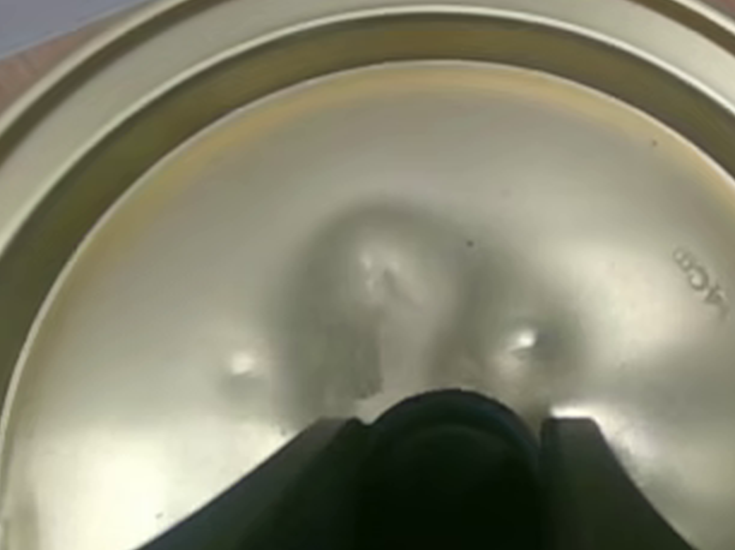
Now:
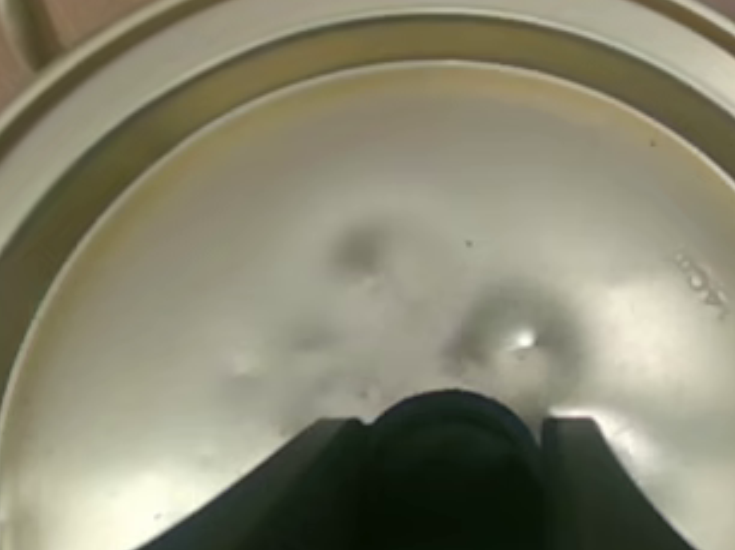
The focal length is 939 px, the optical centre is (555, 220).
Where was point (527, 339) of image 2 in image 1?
moved
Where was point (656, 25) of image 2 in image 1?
moved
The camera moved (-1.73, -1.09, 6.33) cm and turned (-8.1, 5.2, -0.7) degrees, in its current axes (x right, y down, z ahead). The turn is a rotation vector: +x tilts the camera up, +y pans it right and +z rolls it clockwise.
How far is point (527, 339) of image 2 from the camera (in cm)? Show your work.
Match in image 1: it moved, so can't triangulate
Depth ≈ 15.1 cm
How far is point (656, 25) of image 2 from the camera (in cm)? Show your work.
Match in image 1: it moved, so can't triangulate
Depth ≈ 16.1 cm
